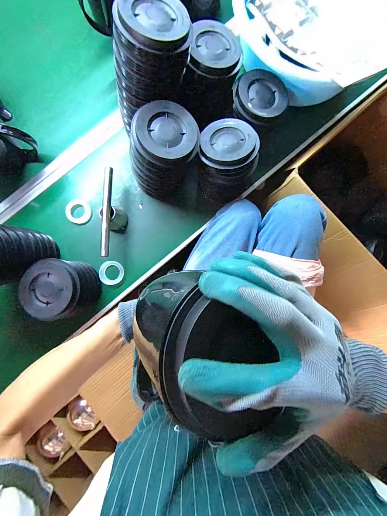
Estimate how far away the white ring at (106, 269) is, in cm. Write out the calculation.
Endpoints: (98, 273), (124, 273)
Real span ≈ 6.4 cm
Span in pixels = 124 - 98 = 26 px
Focal length ≈ 210 px
Depth = focal length · real span / span in pixels = 210 · 6.4 / 26 = 51.7 cm
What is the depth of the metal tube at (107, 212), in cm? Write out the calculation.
Endpoints: (108, 166), (104, 257)
Real span ≈ 20.0 cm
Span in pixels = √((108 - 104)² + (257 - 166)²) = 91 px
Depth = focal length · real span / span in pixels = 210 · 20.0 / 91 = 46.2 cm
